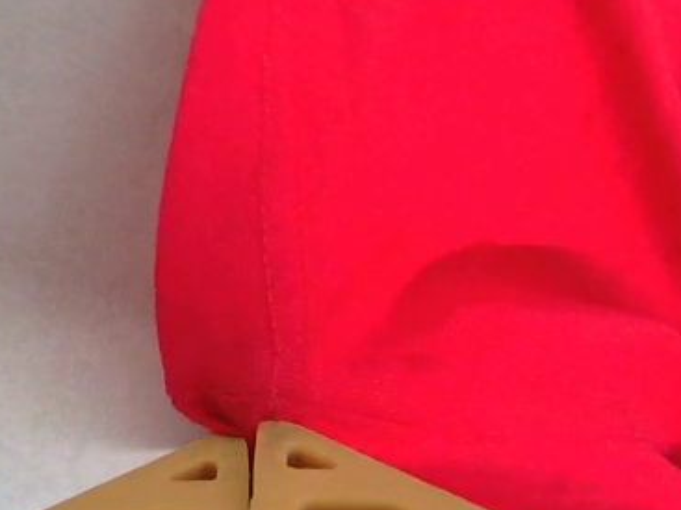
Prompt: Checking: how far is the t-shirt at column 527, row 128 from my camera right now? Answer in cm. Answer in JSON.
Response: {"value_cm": 20.7}

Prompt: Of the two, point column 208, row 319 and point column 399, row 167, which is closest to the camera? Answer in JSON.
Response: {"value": "point column 208, row 319"}

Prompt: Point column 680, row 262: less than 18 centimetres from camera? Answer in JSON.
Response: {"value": false}

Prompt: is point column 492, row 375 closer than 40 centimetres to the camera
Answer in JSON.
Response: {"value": true}

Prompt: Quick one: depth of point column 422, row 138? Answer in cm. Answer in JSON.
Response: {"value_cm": 19.1}

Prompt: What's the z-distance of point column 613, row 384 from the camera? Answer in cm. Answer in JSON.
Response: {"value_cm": 21.1}

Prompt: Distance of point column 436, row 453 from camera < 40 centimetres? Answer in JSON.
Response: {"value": true}

